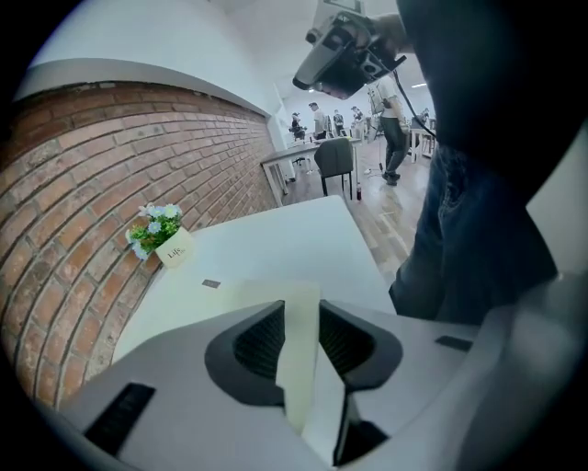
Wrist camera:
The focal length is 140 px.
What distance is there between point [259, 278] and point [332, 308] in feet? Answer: 0.6 feet
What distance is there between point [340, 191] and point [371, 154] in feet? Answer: 8.2 feet
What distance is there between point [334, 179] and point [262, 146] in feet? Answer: 4.6 feet
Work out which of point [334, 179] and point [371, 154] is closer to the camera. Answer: Point [334, 179]
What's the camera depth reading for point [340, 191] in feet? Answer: 6.7 feet
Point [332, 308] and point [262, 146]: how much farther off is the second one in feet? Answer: 5.5 feet
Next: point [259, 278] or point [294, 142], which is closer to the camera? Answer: Point [259, 278]
